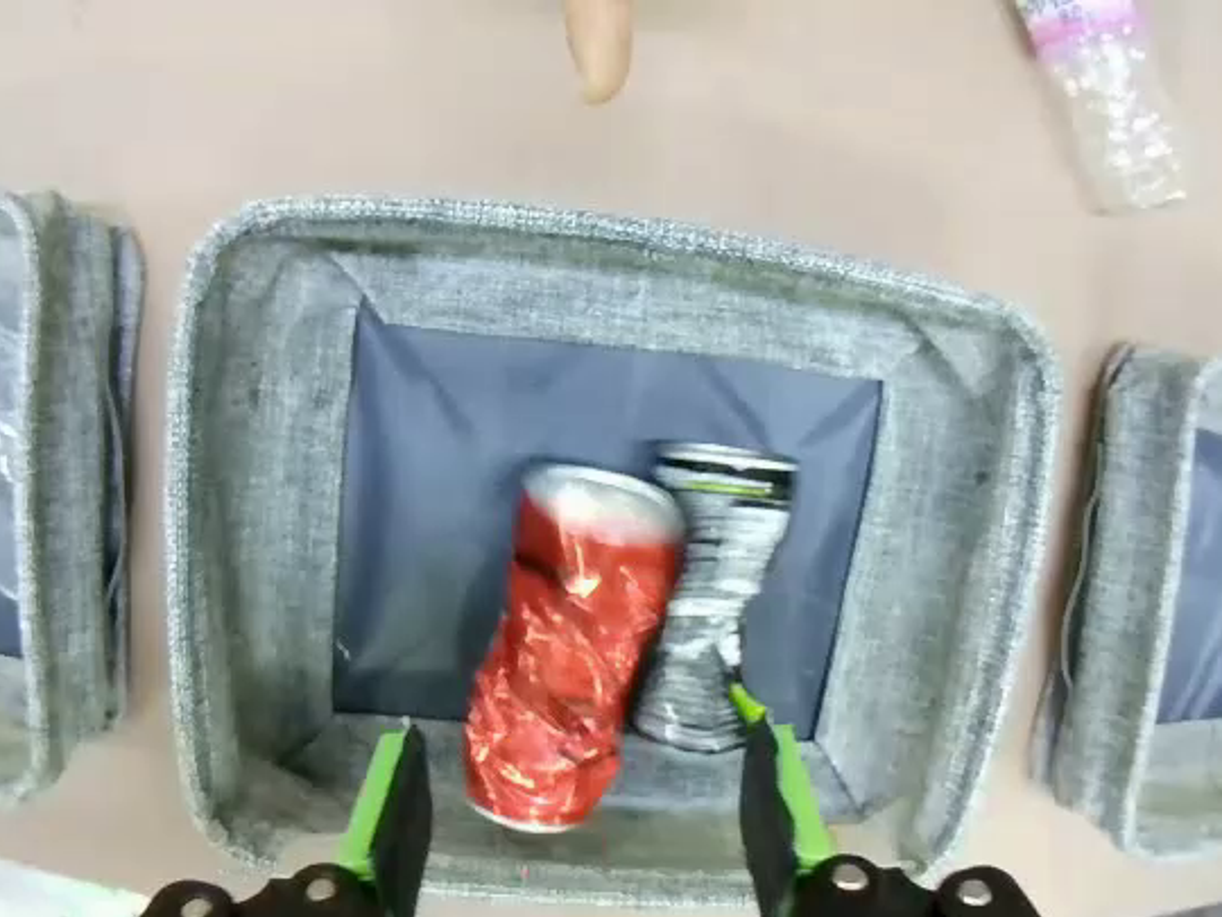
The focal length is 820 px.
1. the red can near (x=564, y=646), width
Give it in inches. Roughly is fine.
~2 in
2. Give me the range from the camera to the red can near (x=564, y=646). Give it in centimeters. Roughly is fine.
~26 cm
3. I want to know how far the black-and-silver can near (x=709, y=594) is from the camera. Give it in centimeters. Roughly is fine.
~28 cm
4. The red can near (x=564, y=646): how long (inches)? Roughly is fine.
~5 in
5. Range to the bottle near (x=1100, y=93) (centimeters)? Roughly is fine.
~25 cm
